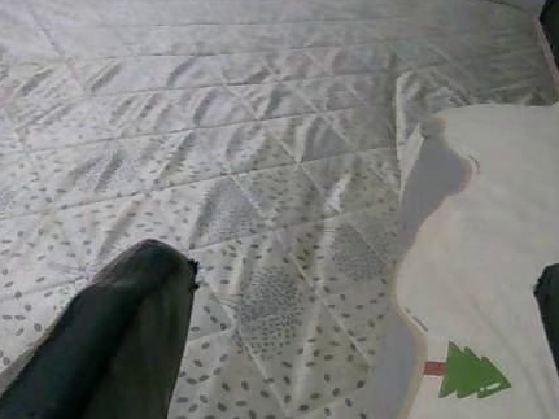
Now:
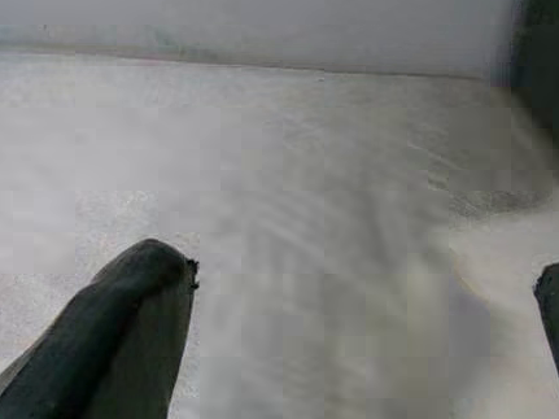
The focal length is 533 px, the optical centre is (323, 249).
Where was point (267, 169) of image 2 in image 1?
[293, 23]
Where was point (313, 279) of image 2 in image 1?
[305, 115]
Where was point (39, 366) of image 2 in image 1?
on the gripper
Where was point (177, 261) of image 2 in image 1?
on the gripper
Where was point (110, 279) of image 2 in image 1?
on the gripper
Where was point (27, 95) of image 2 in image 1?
out of view
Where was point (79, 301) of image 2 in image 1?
on the gripper
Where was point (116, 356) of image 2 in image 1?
on the gripper
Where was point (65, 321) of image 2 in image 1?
on the gripper
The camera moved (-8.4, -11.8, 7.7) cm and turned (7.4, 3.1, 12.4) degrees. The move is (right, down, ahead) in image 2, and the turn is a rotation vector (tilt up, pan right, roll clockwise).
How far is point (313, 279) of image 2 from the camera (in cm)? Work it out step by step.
Same point in image 1: (305, 115)
Lens distortion: small
With the camera's turn undone = (305, 115) rotated by (-7.4, -3.1, -12.4) degrees = (256, 195)
Disparity in y = 195 − 279 = -84 px
Pixels from centre = 195 − 249 = -54 px
Depth = (focal length × move down − pixels from centre × move ahead) / disparity = (533 × (-11.8) − (-54) × 7.7) / (-84) = (-6289.4 − (-415.8)) / (-84) = -5873.6 / (-84) = 69.9 cm
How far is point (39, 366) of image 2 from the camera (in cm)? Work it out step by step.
Same point in image 1: it moves with the camera, so can't triangulate
Depth by eye ≈ 6.2 cm
